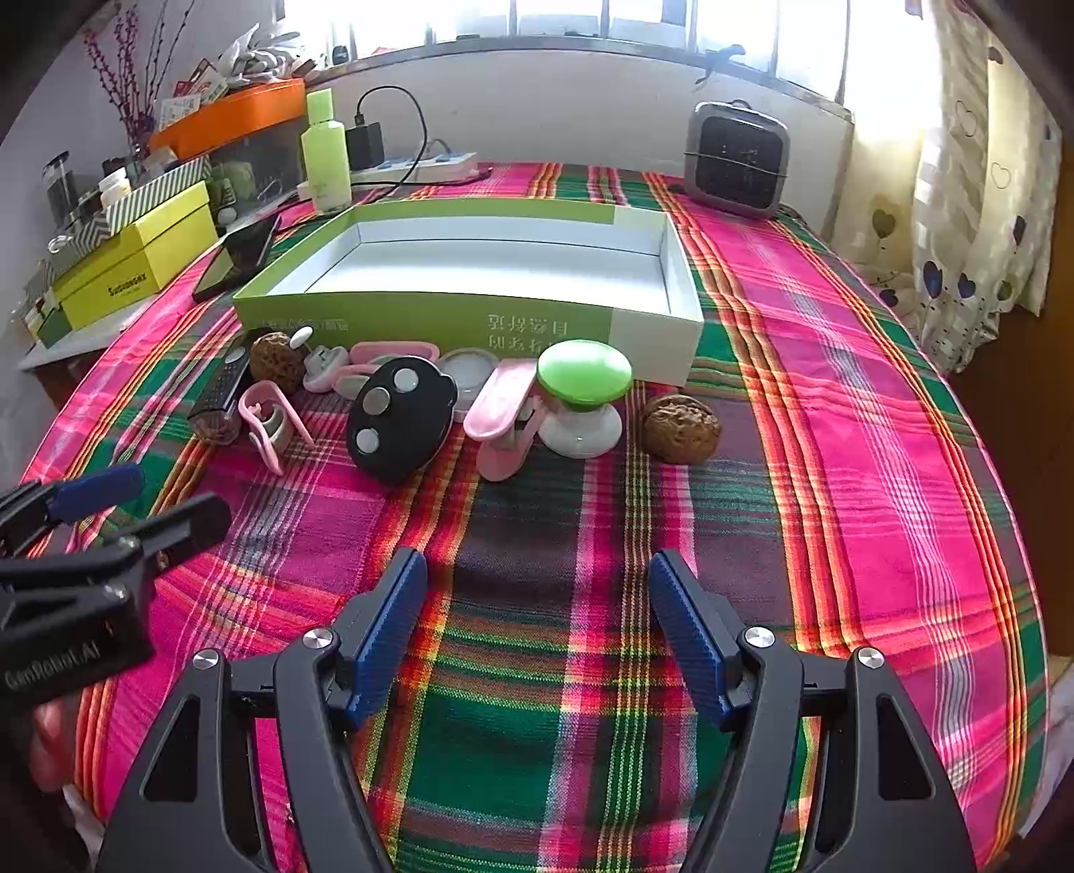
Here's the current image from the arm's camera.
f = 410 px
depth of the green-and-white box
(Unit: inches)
About 9 inches.

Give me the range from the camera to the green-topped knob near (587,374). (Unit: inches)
About 5 inches.

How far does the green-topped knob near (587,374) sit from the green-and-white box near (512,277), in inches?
About 5 inches.

